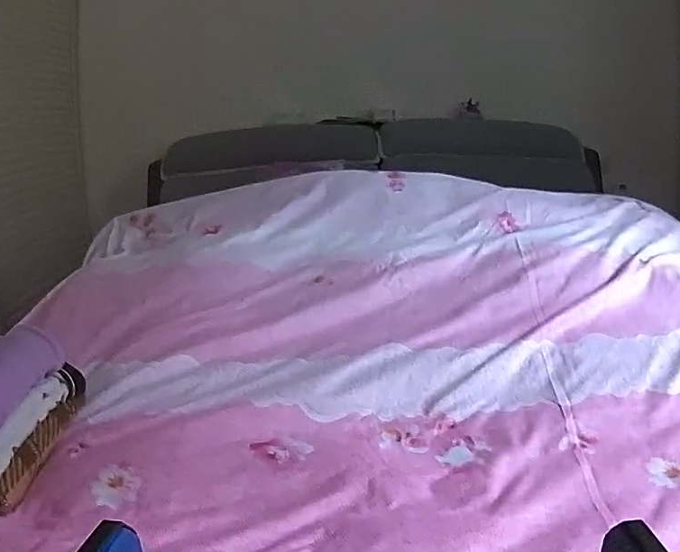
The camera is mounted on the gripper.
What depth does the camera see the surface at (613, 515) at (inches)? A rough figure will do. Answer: 17
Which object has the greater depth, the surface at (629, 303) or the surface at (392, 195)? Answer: surface at (392, 195)
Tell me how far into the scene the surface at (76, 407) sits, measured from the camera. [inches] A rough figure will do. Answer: 27
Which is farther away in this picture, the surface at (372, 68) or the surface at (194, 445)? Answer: surface at (372, 68)
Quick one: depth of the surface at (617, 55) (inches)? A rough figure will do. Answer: 92
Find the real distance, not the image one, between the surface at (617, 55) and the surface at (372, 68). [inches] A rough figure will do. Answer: 48
